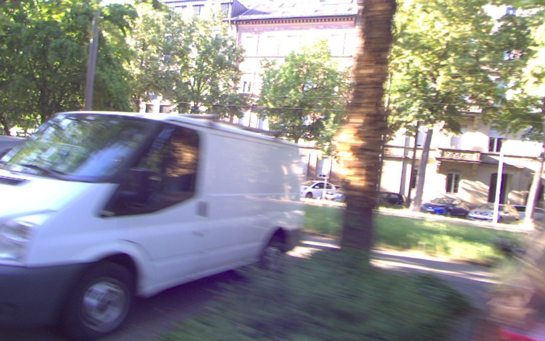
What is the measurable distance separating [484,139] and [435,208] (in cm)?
1369

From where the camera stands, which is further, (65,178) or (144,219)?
(144,219)

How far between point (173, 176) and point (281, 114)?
1113 inches

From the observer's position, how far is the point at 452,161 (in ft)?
120

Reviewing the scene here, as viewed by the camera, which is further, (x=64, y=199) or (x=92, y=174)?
(x=92, y=174)

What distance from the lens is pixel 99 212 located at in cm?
318

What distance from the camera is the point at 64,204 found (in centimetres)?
300

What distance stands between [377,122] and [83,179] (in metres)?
3.05

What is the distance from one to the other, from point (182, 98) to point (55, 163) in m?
29.2

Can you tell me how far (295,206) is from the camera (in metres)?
6.35

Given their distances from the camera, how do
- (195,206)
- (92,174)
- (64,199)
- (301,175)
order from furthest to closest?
(301,175), (195,206), (92,174), (64,199)

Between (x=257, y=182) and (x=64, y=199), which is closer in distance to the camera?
(x=64, y=199)

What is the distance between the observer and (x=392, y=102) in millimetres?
4738

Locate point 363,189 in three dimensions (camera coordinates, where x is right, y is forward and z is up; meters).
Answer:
(0.98, 4.54, -0.20)

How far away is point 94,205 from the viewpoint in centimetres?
317

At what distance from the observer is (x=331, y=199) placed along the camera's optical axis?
28.6 metres

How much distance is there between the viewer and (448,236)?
9841mm

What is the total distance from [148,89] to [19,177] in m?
29.3

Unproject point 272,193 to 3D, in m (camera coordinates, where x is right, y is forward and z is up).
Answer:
(-0.01, 5.63, -0.31)

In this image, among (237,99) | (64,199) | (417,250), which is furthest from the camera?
(237,99)

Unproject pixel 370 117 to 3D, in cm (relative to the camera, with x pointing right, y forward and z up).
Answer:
(105, 460, 55)

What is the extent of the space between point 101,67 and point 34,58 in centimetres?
257

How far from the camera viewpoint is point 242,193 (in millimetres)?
4978
